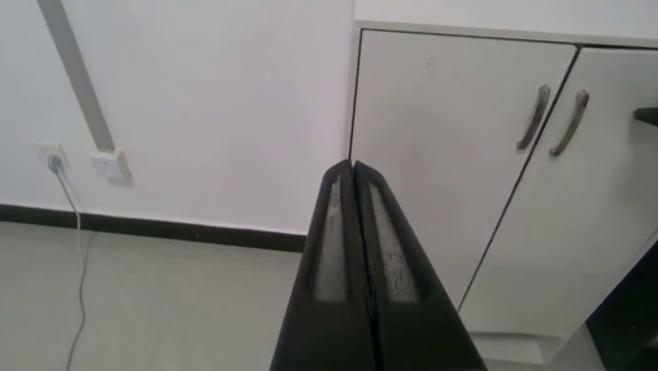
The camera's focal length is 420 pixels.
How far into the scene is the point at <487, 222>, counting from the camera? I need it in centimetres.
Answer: 63.6
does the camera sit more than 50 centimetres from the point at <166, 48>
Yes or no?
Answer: Yes.
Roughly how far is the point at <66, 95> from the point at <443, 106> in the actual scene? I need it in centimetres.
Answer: 77.7
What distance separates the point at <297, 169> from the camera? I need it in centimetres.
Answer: 94.2
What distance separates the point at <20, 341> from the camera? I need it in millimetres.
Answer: 908
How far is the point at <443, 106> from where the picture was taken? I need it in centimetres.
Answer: 50.7
